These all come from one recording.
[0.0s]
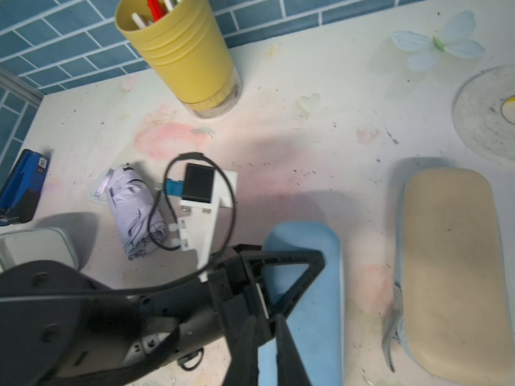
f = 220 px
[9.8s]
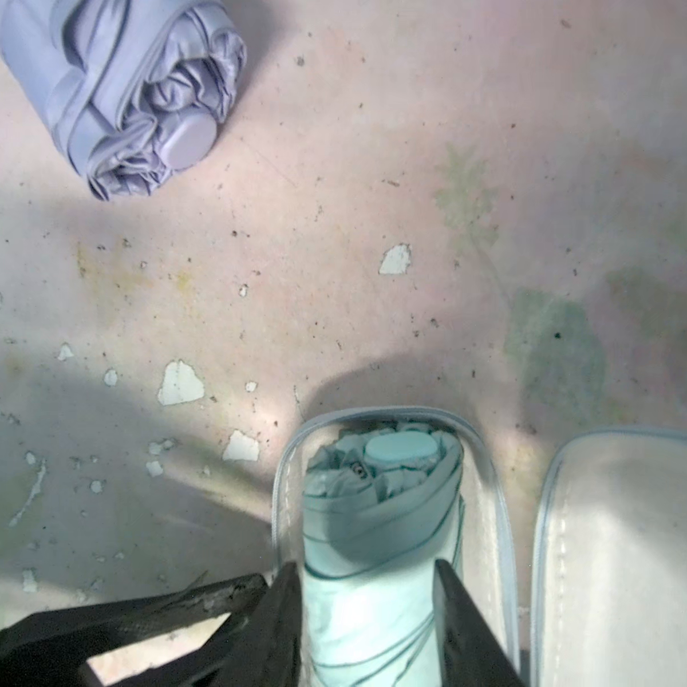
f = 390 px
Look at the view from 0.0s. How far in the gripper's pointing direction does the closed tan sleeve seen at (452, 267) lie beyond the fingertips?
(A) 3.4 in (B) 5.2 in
(A) 3.4 in
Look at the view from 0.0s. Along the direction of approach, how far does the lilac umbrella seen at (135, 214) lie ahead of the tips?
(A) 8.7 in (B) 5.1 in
(A) 8.7 in
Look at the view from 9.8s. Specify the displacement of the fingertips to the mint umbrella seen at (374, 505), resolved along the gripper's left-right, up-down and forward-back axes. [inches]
right 0.2 in, up 0.0 in and forward 0.8 in
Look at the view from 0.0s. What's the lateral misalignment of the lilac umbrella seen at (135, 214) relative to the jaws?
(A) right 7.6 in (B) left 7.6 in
(B) left 7.6 in
